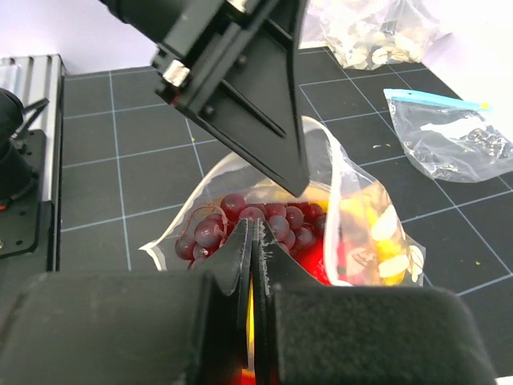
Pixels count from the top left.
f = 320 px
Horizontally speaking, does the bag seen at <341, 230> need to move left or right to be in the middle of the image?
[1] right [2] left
2

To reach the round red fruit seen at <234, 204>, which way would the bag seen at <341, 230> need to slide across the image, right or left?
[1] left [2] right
1

